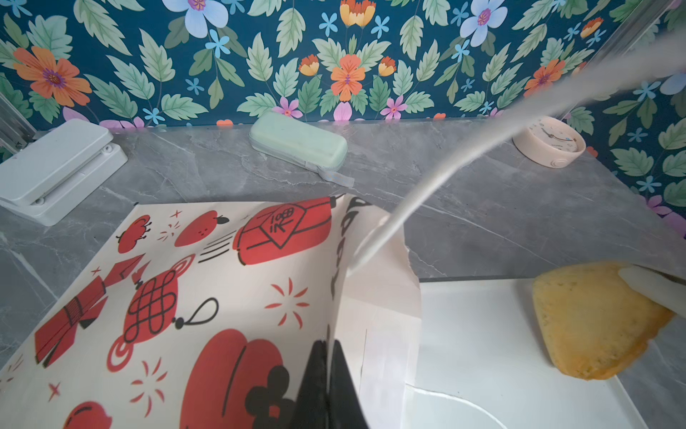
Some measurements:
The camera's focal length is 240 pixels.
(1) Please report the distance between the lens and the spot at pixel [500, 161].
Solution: ~19.7 inches
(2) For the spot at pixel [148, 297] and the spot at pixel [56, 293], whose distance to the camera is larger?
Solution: The spot at pixel [56, 293]
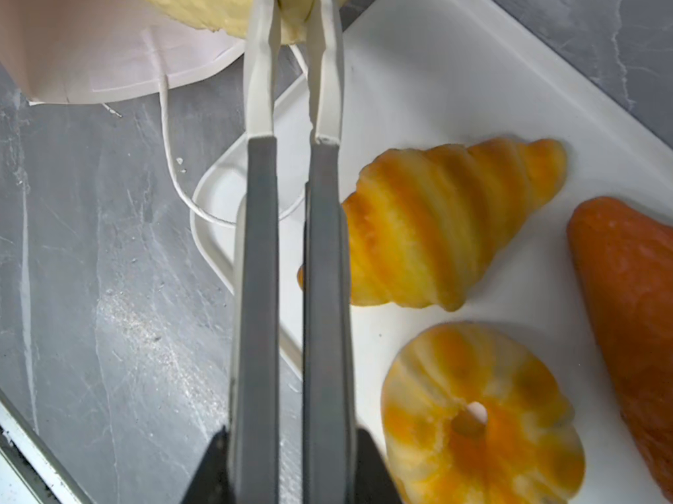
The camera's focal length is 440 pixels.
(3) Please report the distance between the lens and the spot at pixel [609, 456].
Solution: ~10.0 inches
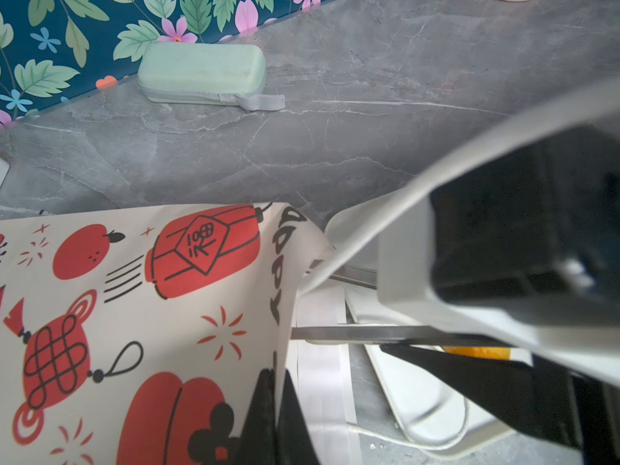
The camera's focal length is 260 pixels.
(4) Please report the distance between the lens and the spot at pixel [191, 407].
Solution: ~4.5 inches
